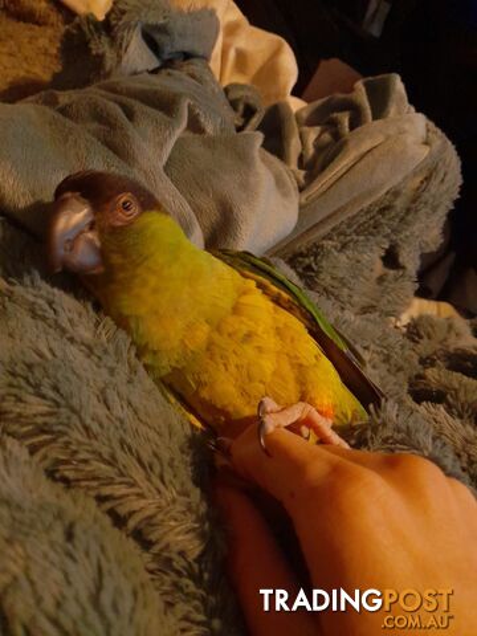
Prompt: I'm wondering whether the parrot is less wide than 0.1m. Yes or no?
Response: yes

